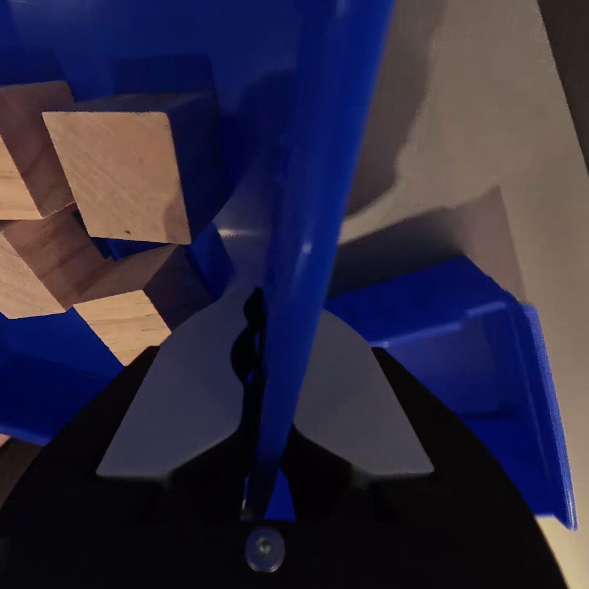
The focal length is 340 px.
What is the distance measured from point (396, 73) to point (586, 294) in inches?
8.73

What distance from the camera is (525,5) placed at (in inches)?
8.32

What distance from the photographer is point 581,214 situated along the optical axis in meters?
0.260

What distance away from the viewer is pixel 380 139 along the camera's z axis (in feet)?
0.825

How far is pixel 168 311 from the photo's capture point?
0.452 ft

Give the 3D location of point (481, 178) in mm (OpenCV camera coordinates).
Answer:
(128, -80, 256)

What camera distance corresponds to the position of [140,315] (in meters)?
0.134

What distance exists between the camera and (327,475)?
0.067 meters

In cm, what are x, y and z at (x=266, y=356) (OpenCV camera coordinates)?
(-0.7, 1.5, 7.9)

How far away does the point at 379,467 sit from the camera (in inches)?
2.57

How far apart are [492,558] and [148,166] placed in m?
0.115

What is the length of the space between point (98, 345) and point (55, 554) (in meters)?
0.173

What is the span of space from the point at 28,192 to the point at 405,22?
23.0 cm

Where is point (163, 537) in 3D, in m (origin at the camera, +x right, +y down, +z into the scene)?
(-0.020, 0.037, 0.048)

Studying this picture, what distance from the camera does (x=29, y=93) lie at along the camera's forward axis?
0.106 m

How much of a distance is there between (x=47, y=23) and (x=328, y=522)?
6.52 inches

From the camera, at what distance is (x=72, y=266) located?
14.0 cm
